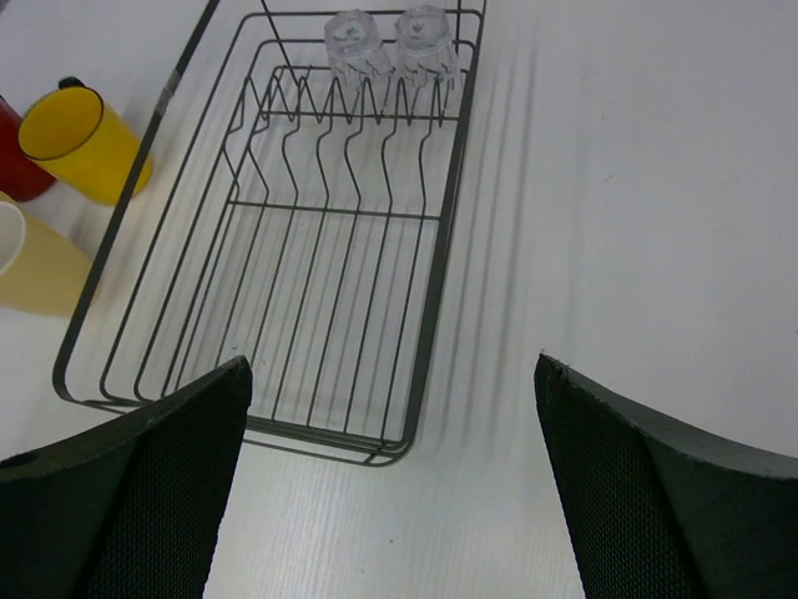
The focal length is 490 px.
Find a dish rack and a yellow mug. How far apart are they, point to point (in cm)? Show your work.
Dish rack: at (292, 250), depth: about 45.4 cm
Yellow mug: at (79, 121), depth: about 49.5 cm
Gap in the image plane: about 26.7 cm
Depth gap = 49.5 - 45.4 = 4.1 cm
Straight-line distance = sqrt(gap in the image plane^2 + depth gap^2) = sqrt(26.7^2 + 4.1^2) = 27.0 cm
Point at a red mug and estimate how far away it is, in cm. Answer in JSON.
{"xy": [23, 180], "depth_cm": 51.4}
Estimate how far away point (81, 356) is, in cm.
45.4
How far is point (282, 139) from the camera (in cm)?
50.5
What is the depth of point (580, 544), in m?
0.113
